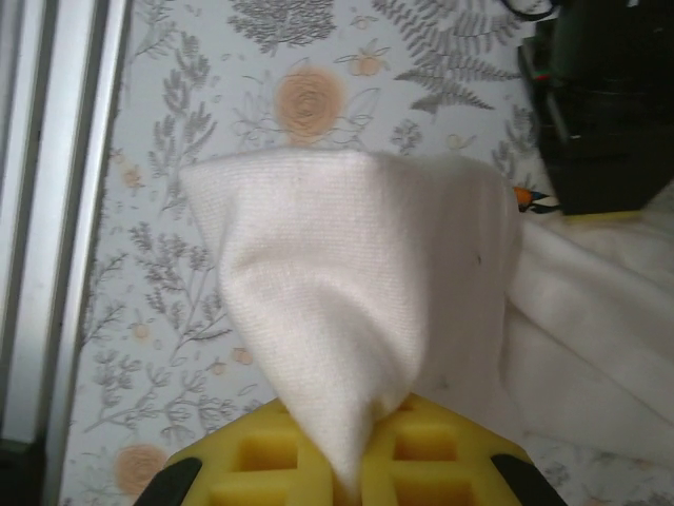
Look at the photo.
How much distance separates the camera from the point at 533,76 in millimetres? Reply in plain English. In camera coordinates, the point at 533,76 has a depth of 193 mm.
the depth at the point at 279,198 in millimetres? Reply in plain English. The range from the camera to the point at 279,198 is 65 mm.
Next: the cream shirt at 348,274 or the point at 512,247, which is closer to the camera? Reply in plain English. Weighing the cream shirt at 348,274 against the point at 512,247 for camera distance, the nearer is the cream shirt at 348,274.
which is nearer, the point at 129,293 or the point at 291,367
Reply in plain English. Between the point at 129,293 and the point at 291,367, the one closer to the camera is the point at 291,367.
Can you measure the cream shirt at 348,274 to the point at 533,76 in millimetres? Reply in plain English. The distance separating the cream shirt at 348,274 and the point at 533,76 is roughly 177 mm.
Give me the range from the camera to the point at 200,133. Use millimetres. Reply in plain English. In this image, the depth of the point at 200,133 is roughly 247 mm.
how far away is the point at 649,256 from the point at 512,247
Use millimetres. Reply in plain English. The point at 649,256 lies at a distance from the point at 512,247 of about 81 mm.
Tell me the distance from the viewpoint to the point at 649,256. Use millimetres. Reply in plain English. The camera sees the point at 649,256 at a depth of 240 mm.
